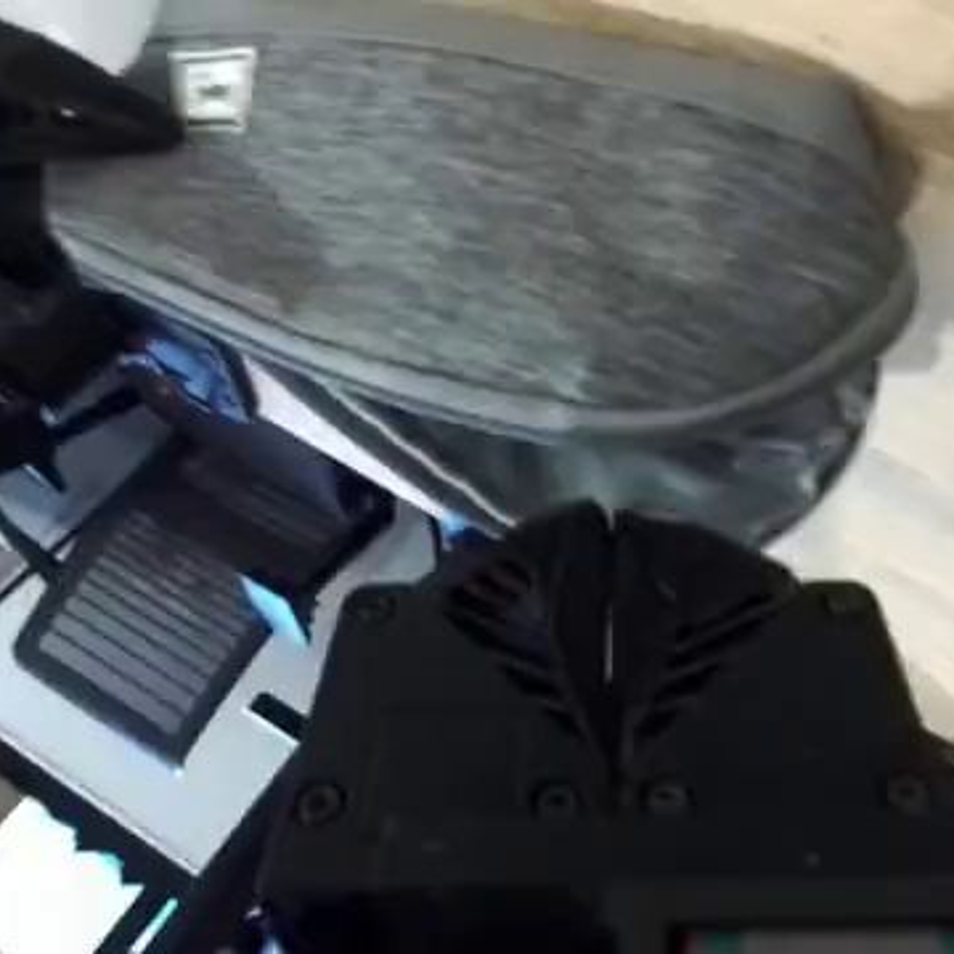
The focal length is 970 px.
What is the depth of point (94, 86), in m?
0.247
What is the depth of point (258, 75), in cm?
24.2
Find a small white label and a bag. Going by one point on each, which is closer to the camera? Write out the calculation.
Small white label: at (210, 70), depth ~ 25.0 cm
Bag: at (533, 234), depth ~ 19.9 cm
Compare the depths: 19.9 < 25.0
Closer to the camera: bag
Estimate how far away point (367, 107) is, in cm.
22.5
